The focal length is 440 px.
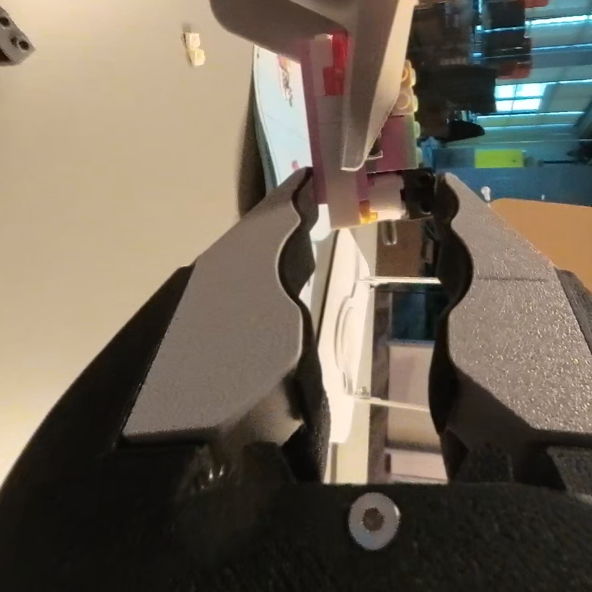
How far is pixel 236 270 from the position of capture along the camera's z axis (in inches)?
3.87

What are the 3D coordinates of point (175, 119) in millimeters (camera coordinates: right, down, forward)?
(-62, -96, 235)

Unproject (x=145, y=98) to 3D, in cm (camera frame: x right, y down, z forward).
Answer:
(-7.1, -9.8, 21.5)

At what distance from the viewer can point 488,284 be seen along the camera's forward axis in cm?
8.5

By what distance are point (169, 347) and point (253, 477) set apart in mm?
29

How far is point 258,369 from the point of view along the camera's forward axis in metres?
0.08

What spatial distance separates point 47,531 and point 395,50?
0.11 meters

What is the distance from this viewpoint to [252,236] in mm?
107

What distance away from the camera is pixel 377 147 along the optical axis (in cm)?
12.4

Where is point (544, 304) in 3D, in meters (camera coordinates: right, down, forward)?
(0.048, 0.001, 0.079)

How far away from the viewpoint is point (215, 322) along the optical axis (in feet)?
0.29

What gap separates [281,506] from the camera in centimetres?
5.8

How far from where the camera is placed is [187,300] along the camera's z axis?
9.3 centimetres

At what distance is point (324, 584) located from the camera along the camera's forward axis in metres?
0.05
